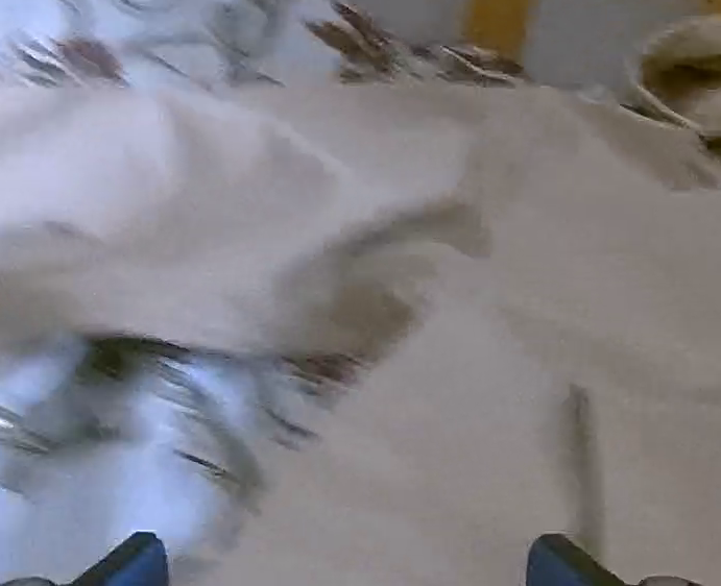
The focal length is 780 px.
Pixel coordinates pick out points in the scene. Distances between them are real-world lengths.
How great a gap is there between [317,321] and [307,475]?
78 millimetres

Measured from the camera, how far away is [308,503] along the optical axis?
0.23m

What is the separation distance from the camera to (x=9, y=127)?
29.6 cm

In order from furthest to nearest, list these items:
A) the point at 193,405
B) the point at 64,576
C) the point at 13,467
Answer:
the point at 193,405 > the point at 13,467 > the point at 64,576

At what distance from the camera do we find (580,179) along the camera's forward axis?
0.42m

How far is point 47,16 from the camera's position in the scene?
38.7cm

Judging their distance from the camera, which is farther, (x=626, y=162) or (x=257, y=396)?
(x=626, y=162)

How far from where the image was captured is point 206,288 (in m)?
0.27

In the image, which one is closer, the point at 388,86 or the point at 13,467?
the point at 13,467

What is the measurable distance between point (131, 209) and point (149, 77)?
5.59 inches

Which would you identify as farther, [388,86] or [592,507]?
[388,86]

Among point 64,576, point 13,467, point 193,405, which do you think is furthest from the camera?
point 193,405

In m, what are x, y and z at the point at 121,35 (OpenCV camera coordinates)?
(-0.135, -0.149, 0.412)

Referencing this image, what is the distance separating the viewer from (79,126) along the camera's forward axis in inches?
11.97

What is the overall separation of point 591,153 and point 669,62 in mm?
105

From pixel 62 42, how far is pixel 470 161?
23.4 cm

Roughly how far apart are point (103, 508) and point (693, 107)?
0.41 m

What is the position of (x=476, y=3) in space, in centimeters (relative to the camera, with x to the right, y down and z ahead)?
(8.7, -22.0, 55.4)

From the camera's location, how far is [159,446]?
246mm

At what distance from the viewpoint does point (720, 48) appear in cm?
45.7

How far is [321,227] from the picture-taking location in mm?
301

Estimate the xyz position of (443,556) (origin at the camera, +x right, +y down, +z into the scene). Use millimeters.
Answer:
(26, 80, 225)

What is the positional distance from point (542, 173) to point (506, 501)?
231mm
